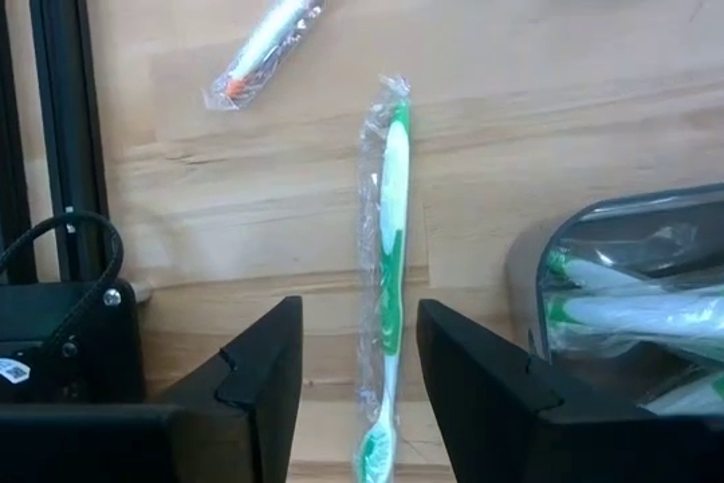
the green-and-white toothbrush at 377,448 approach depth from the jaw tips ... 2.9 inches.
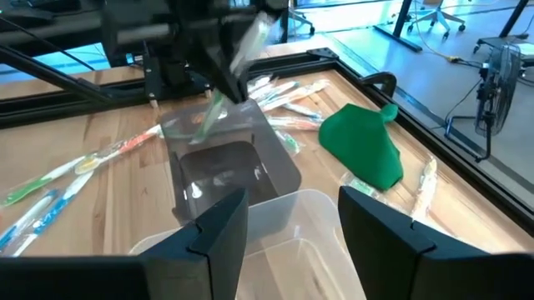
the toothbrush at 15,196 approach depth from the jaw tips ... 8.4 inches.
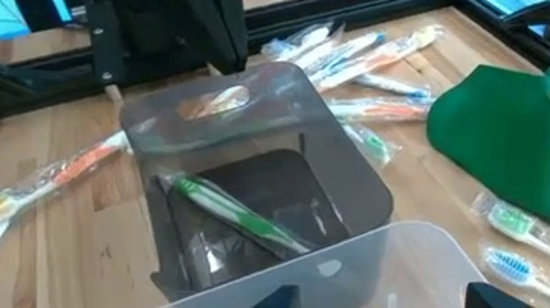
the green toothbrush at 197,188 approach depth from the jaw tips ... 11.0 inches.
